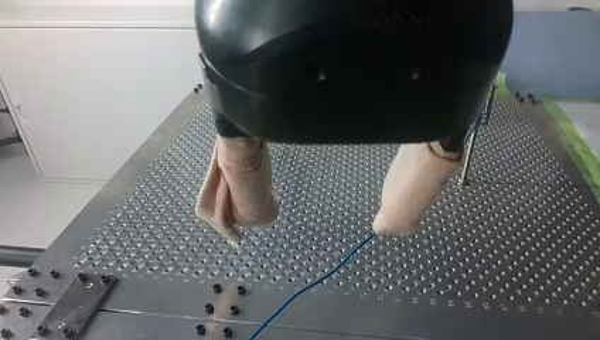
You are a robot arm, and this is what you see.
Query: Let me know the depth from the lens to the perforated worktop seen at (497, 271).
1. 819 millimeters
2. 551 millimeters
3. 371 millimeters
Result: 2.
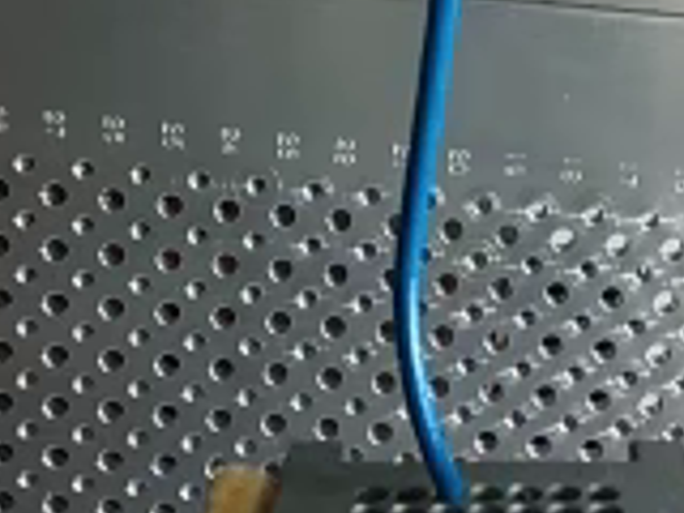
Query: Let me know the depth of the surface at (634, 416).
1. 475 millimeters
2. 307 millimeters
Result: 1.
